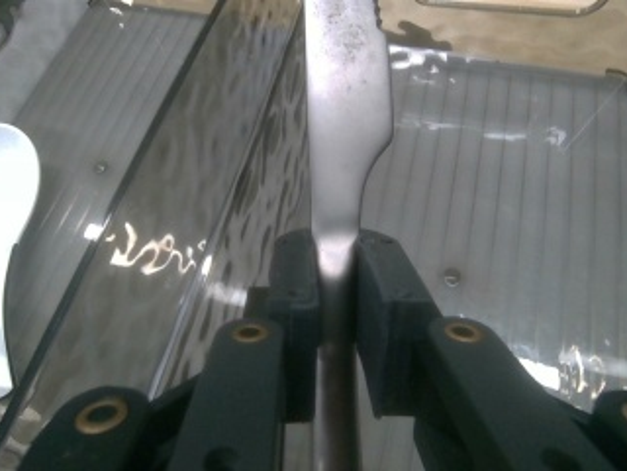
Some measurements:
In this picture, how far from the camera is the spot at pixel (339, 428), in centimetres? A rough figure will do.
9 centimetres
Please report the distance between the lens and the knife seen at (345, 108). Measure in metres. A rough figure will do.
0.10 metres
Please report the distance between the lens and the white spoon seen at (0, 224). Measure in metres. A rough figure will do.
0.20 metres
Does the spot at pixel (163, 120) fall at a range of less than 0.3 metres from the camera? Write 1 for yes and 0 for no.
1
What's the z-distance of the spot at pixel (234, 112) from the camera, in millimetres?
195 millimetres
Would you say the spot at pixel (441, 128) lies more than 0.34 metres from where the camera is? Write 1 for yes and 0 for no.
0
